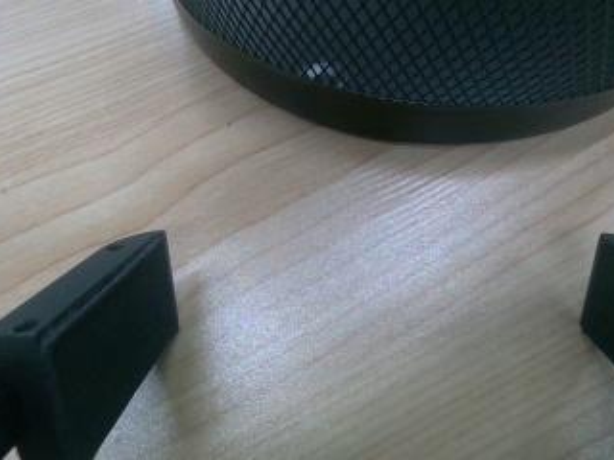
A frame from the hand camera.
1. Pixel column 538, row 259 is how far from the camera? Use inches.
4.0
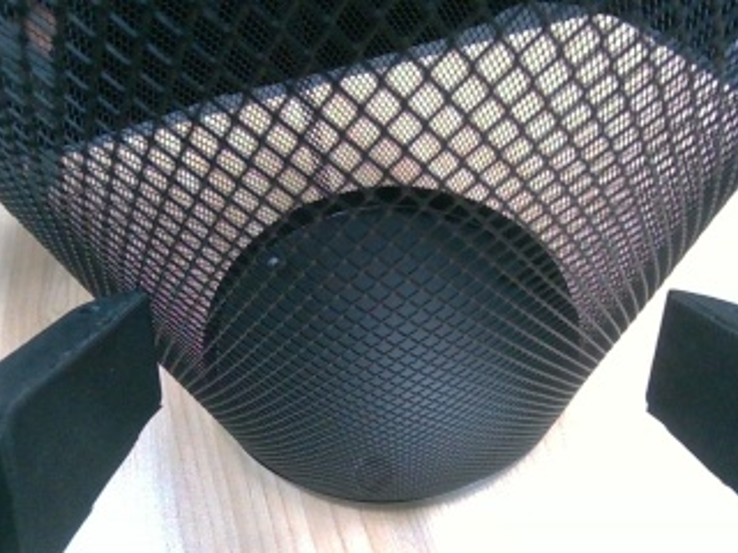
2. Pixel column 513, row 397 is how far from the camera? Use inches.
6.3
